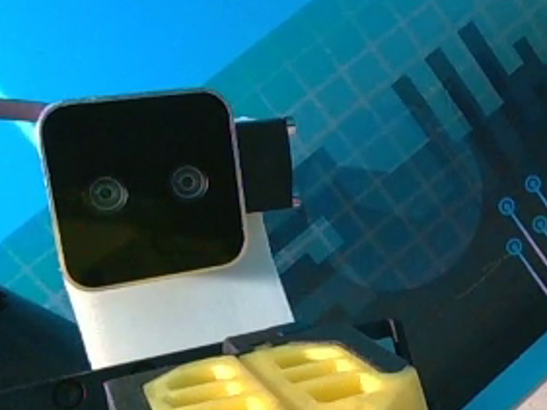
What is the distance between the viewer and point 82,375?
0.167m

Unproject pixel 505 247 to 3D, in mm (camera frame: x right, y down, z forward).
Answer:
(238, 44, 761)

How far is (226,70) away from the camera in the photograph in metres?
0.705

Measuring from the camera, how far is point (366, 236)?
0.736 meters

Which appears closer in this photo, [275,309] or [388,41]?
[275,309]

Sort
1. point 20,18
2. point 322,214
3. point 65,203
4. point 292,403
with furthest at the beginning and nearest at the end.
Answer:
point 322,214
point 20,18
point 65,203
point 292,403

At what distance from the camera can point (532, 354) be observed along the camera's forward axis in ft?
2.481

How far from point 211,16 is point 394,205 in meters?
0.244

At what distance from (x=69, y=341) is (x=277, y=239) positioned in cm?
47.3

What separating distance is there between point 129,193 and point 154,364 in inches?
1.54

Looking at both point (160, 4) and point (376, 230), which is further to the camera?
point (376, 230)

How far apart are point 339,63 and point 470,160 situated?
0.162 metres

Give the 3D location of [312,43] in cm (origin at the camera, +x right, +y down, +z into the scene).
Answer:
(3.8, -14.9, 71.7)

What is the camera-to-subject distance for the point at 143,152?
0.586 feet

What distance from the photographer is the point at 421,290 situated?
74.8 cm

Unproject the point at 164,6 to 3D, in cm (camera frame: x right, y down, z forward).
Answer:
(-9.3, -17.3, 69.3)

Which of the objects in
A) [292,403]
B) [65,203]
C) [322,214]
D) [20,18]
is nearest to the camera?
[292,403]

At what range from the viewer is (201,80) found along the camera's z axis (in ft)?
2.303

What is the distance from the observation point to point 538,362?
73.8cm

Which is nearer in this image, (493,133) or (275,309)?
(275,309)

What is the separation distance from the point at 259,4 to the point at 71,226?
0.563 meters

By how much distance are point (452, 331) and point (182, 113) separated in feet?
2.063

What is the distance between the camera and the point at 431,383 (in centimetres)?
75.6
